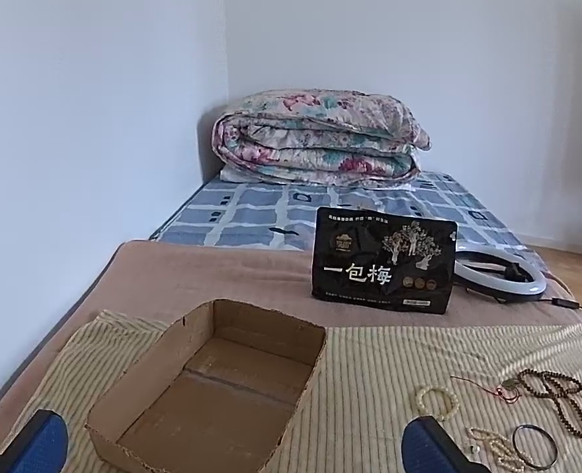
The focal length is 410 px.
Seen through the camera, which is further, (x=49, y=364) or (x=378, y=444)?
(x=49, y=364)

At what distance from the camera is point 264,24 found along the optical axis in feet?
5.421

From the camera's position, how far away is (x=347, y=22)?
64.22 inches

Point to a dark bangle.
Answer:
(535,446)

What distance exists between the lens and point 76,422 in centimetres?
37.7

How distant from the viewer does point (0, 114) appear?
16.41 inches

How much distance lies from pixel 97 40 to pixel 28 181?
32.9cm

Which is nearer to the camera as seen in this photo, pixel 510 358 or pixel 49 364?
pixel 49 364

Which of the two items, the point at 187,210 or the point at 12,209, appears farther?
the point at 187,210

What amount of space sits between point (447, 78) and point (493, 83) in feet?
0.795

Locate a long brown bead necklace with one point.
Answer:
(560, 396)

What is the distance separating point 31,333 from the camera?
49.7 cm

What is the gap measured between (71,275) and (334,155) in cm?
99.4

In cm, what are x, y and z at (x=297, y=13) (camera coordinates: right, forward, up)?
(6.4, 163.0, 99.8)

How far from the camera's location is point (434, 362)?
52.5 cm

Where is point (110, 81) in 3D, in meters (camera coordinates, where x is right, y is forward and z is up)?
(-0.341, 0.714, 0.320)

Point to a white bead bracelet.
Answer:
(438, 400)

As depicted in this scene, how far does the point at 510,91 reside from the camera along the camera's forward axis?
1679 mm

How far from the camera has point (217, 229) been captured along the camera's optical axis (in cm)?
99.2

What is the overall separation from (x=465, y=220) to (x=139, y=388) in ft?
3.610
